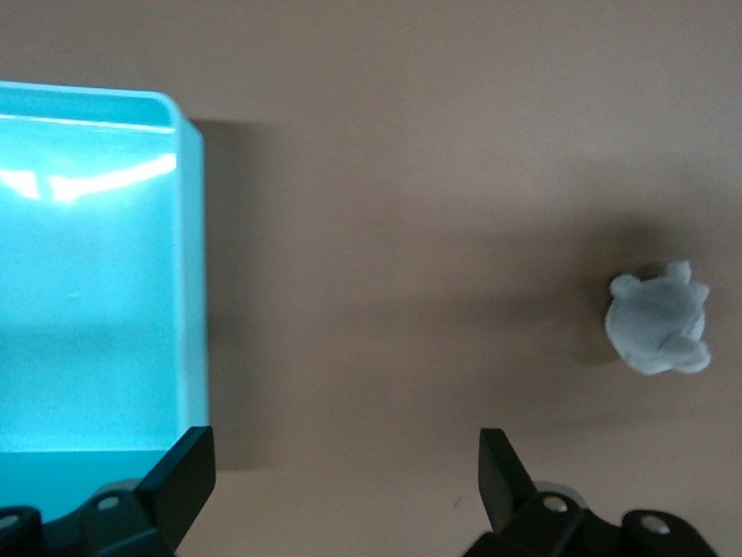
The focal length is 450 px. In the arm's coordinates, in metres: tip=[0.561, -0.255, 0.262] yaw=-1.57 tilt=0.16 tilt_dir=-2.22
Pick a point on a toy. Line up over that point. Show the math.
Toy: at (659, 320)
Spot straight below the gripper: (326, 298)
Gap right in the picture ≈ 0.292 m
Gap up in the picture ≈ -0.019 m
Picture right, in the arm's axes = (cos(yaw), sin(yaw)) = (cos(-1.57), sin(-1.57)) = (0.001, -1.000)
Picture up, in the arm's axes = (-sin(yaw), cos(yaw)) = (1.000, 0.001)
Move = gap right * picture right + gap up * picture up = 0.292 * (0.001, -1.000) + (-0.019) * (1.000, 0.001) = (-0.019, -0.292) m
New position = tip + move = (0.561, -0.255) + (-0.019, -0.292) = (0.542, -0.547) m
Distance to move = sqrt((-0.019)^2 + (-0.292)^2) = 0.293 m
Lined up before moving (within 0.02 m)? 0.293 >= 0.02, so no
